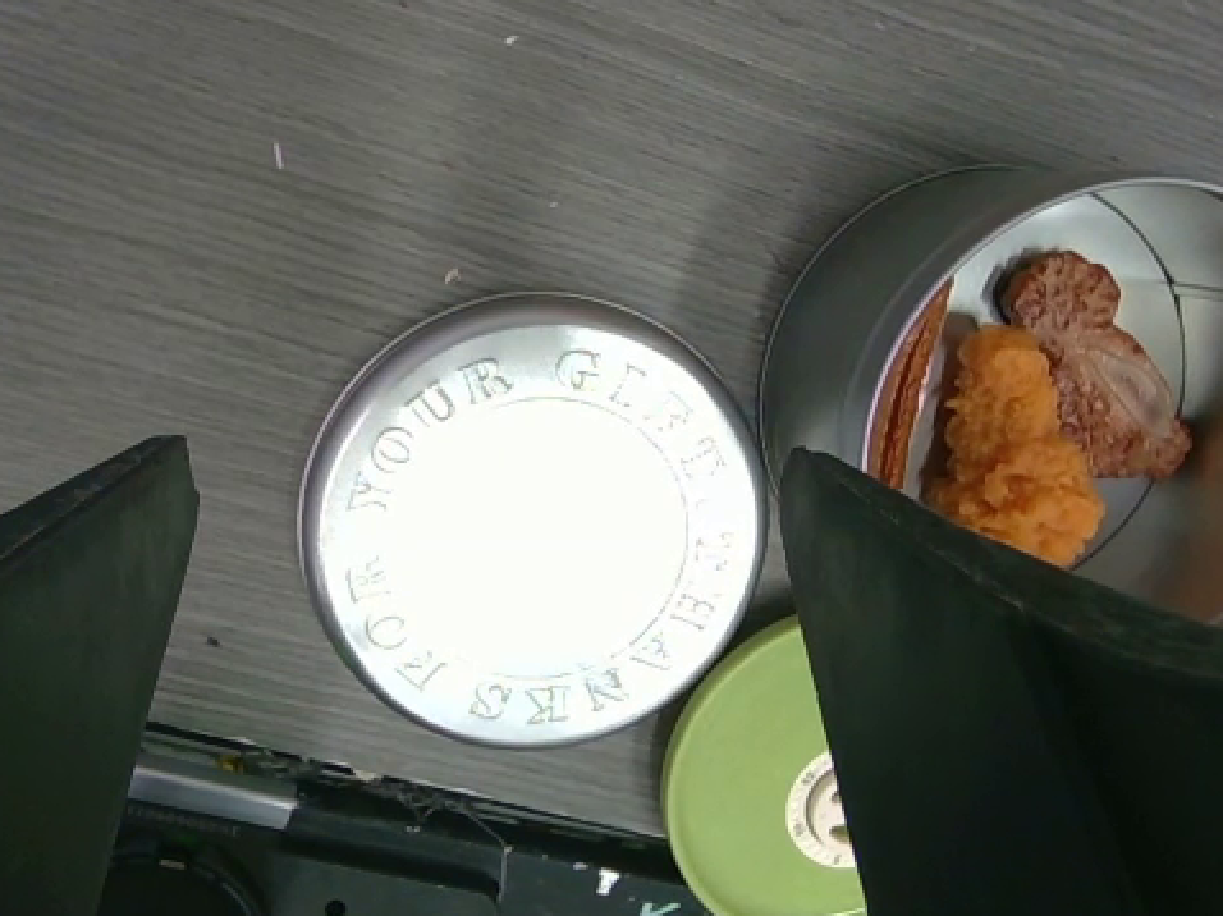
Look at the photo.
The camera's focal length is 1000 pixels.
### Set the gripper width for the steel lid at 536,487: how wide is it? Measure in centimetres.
approx. 12.9 cm

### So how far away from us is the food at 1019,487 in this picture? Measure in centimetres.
approx. 27.1 cm

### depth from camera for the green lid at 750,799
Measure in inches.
approx. 11.9 in

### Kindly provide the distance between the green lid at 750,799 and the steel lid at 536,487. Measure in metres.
approx. 0.123 m

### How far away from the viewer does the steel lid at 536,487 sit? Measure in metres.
approx. 0.274 m

